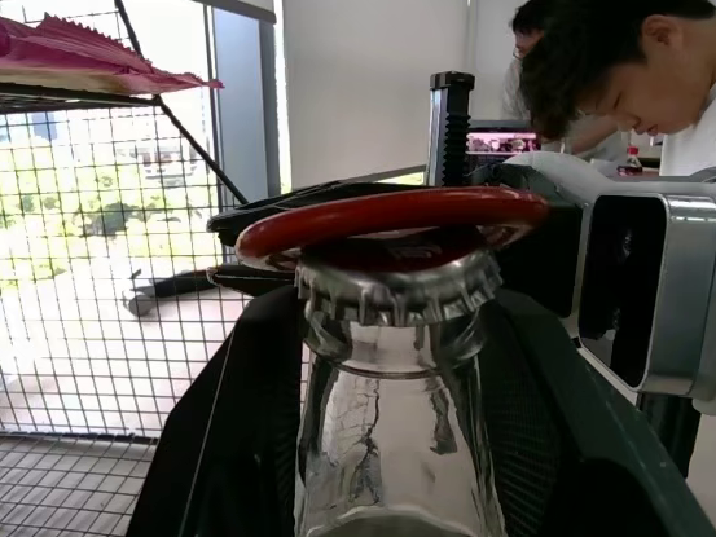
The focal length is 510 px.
Query: Given 2 in, is the point at x=580, y=313 nearer the camera than that? Yes or no?
Result: No
Query: Given 70 in, is the person at pixel x=646, y=58 nearer the camera than that? Yes or no?
Result: Yes
Query: Given 1 in, is the metal crown cap at pixel x=399, y=295 nearer the camera than that? Yes or no?
Result: No
Query: Given 2 in, is the point at x=386, y=306 nearer the camera than that? Yes or no?
Result: No
Query: Given 50 in, is the point at x=701, y=87 nearer the camera than that? Yes or no?
Result: Yes
Query: Given 2 in, is the point at x=592, y=201 nearer the camera than that? Yes or no?
Result: No
Query: The point at x=585, y=233 — depth? In inches, please. Digits only.
Result: 4.9
